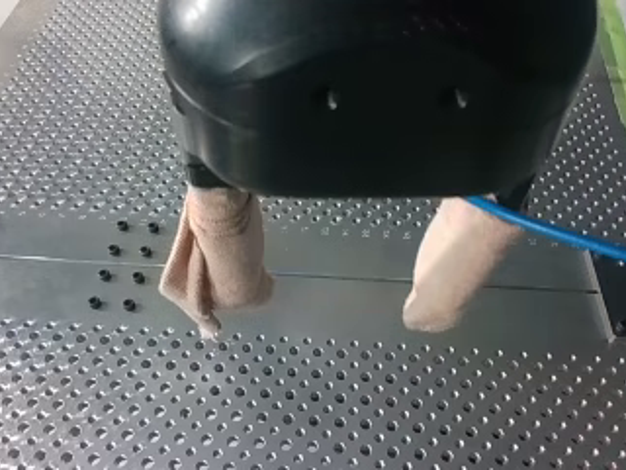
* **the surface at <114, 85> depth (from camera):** 736 mm.
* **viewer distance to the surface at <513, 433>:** 454 mm.
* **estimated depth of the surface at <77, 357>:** 493 mm.
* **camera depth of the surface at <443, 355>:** 498 mm.
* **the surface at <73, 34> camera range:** 807 mm.
